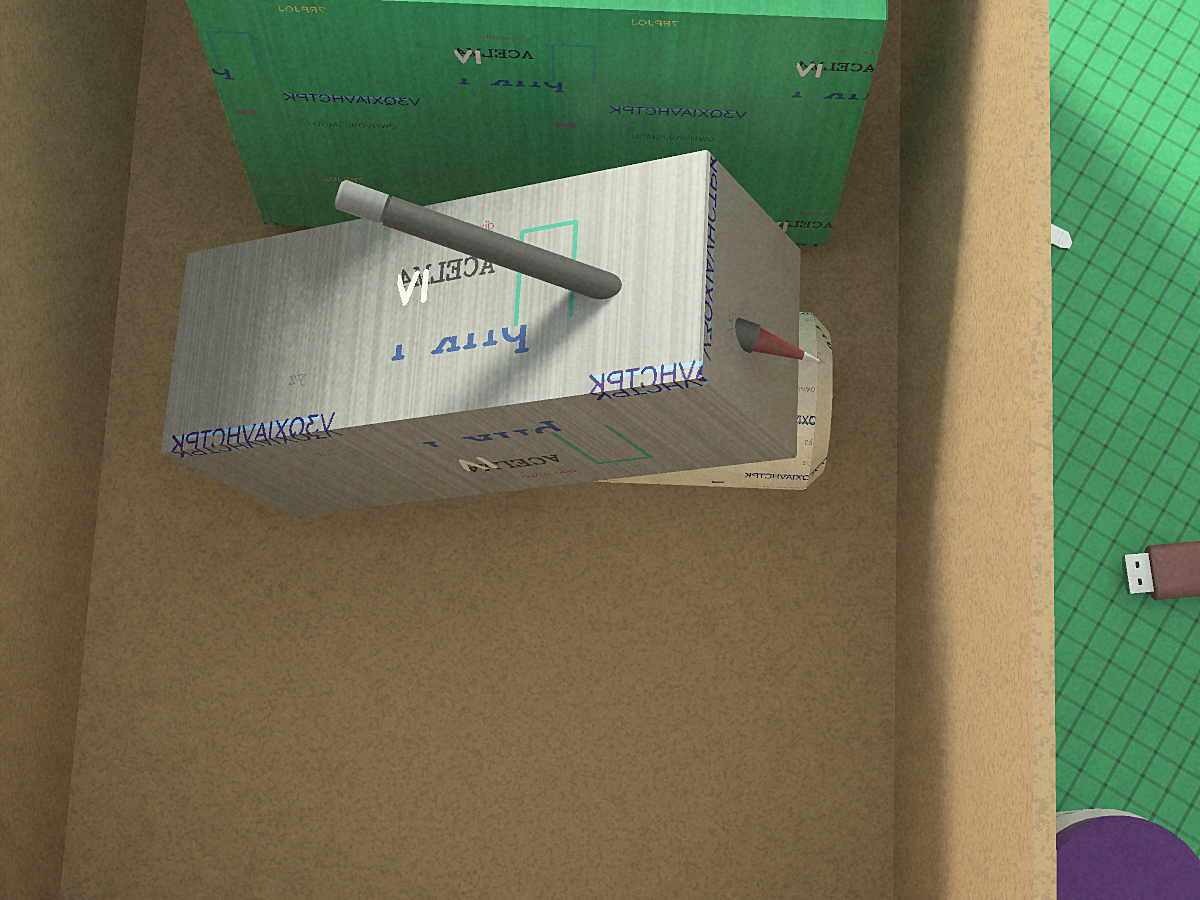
Query: What's the length of the vector from the spot at (470, 654) to the pen @ (519, 256)? A rough figure will do.
Result: Approx. 19 centimetres
Query: Can you tell how far the box @ (489, 348) is from the camera? A rough figure will do.
Result: Approx. 55 centimetres
Query: between the spot at (922, 536) and the pen @ (519, 256) which is further from camera
Result: The spot at (922, 536)
Query: Give the depth of the spot at (1058, 134) relative to the camera. A rough figure will do.
Result: Approx. 72 centimetres
Query: What distance is the spot at (283, 815) from the camera at? A rough figure will do.
Result: Approx. 67 centimetres
Query: Of the spot at (1150, 364) and the spot at (596, 99), which is a longer way from the camera?
Result: The spot at (1150, 364)
